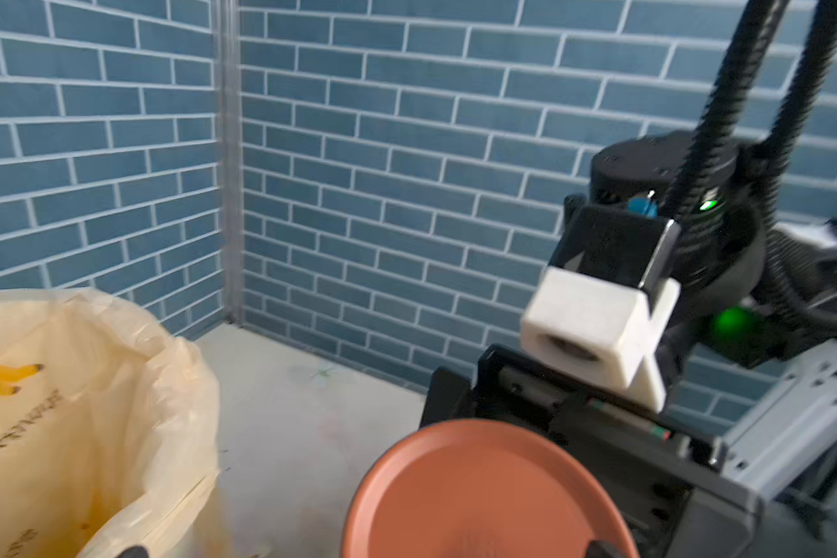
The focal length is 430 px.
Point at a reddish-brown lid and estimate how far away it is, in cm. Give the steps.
Position in the image: (480, 513)
Edge pixels: (343, 541), (632, 541)
Span in the image = 632 - 343 = 289 px
Actual span: about 8.0 cm
Distance from the camera = focal length * actual span / span in the image = 430 * 8.0 / 289 = 11.9 cm
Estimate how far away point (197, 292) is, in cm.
88.6
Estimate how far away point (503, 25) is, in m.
0.609
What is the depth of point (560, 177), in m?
0.646
